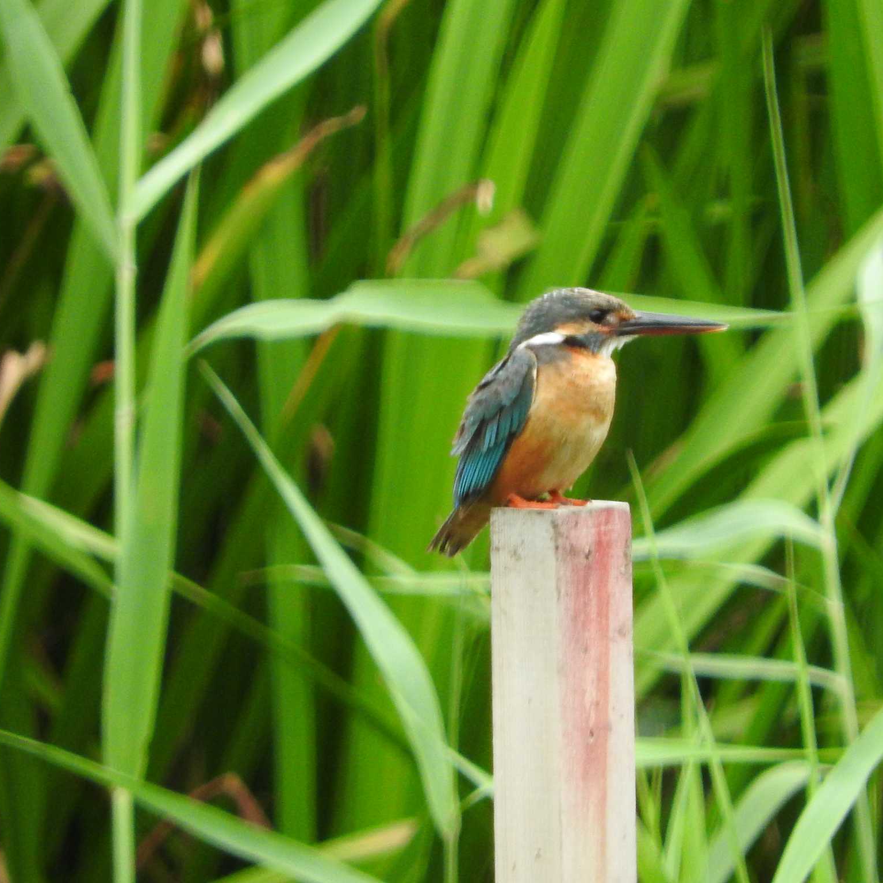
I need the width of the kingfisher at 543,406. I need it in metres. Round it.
0.05 metres
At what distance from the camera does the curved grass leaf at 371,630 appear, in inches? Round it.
28 inches
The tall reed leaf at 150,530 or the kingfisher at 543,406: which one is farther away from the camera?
the kingfisher
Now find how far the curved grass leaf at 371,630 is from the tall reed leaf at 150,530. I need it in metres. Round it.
0.09 metres
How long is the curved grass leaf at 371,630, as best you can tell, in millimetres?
167 millimetres
